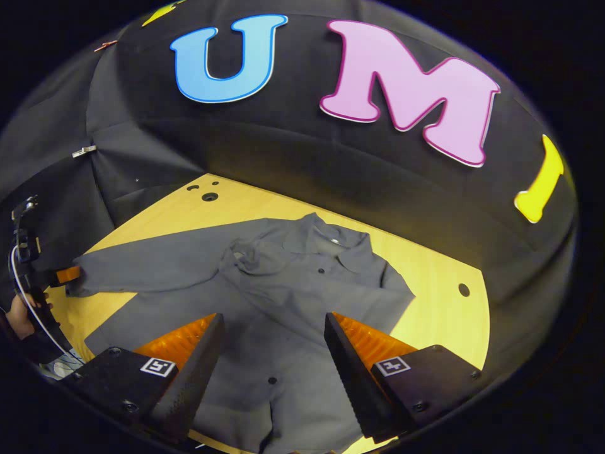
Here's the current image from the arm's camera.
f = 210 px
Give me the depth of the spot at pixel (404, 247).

21.6 inches

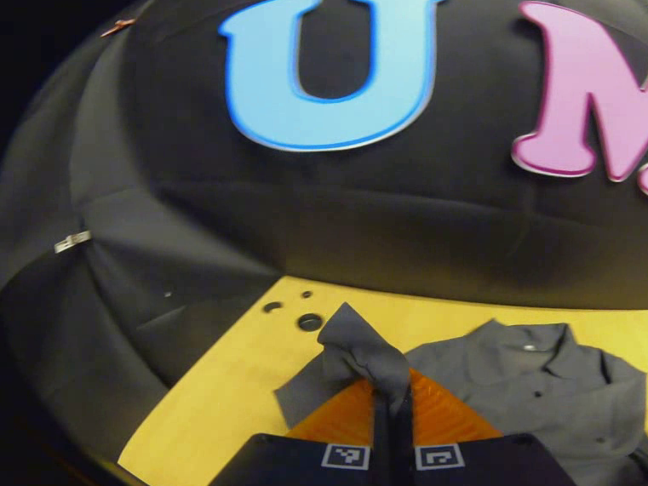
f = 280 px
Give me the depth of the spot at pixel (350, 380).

5.3 inches

